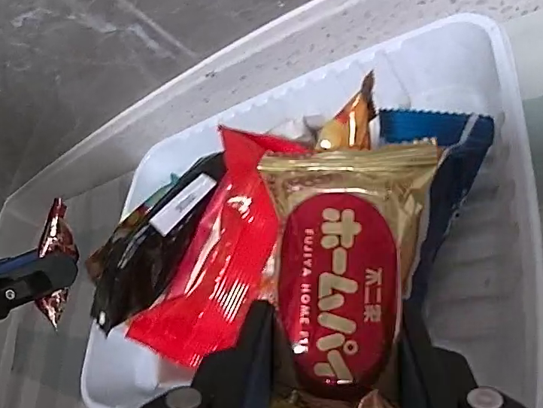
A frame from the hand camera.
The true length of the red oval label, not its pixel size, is 0.046 m.
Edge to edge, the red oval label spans 0.027 m.
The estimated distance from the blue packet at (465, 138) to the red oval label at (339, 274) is 0.099 m.
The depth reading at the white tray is 0.166 m.
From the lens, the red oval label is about 0.102 m away.
